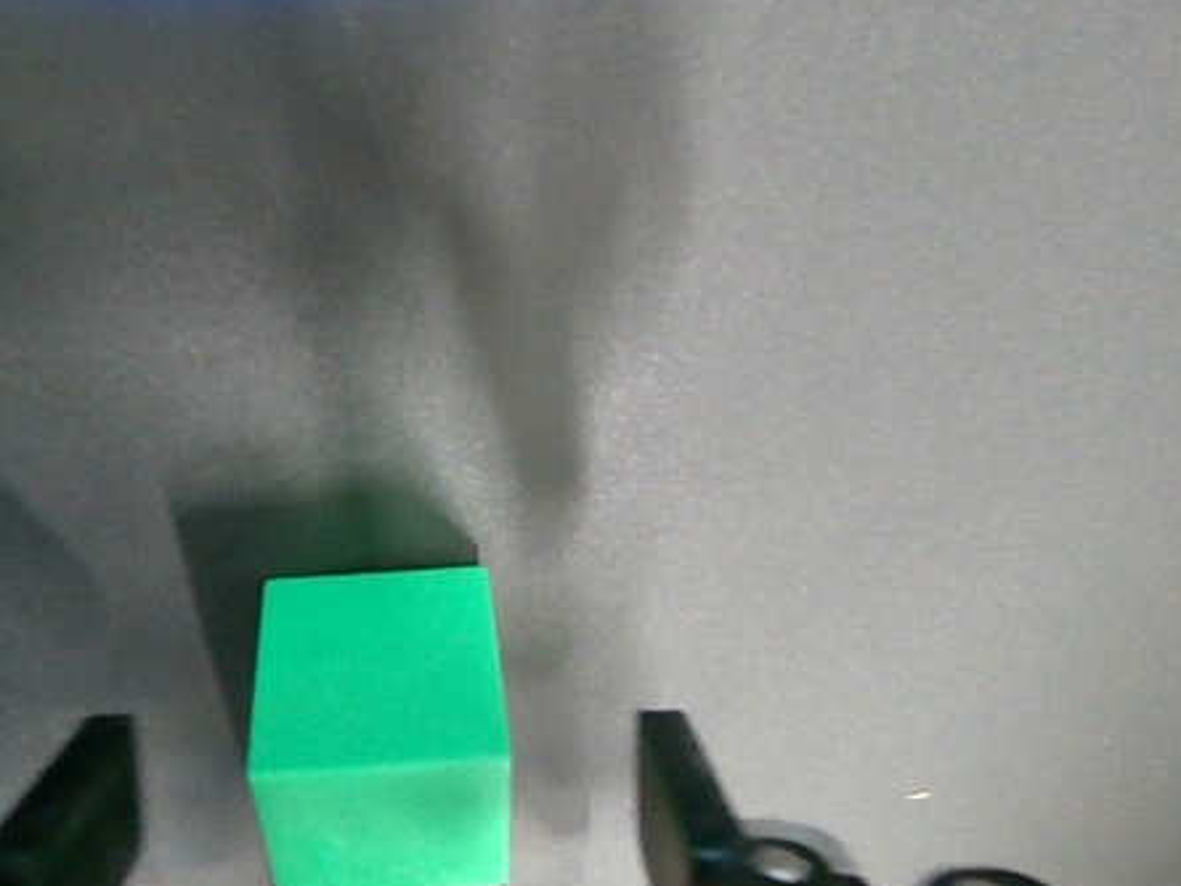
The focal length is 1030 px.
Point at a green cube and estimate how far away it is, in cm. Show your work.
Location: (378, 767)
Edges: (251, 744), (508, 725)
Span in pixels = √((508 - 251)² + (744 - 725)²) = 258 px
True span ≈ 3.2 cm
Distance = focal length · true span / span in pixels = 1030 · 3.2 / 258 = 12.8 cm
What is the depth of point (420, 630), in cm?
14.4
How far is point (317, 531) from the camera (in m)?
0.150
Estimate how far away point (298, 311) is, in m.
0.126
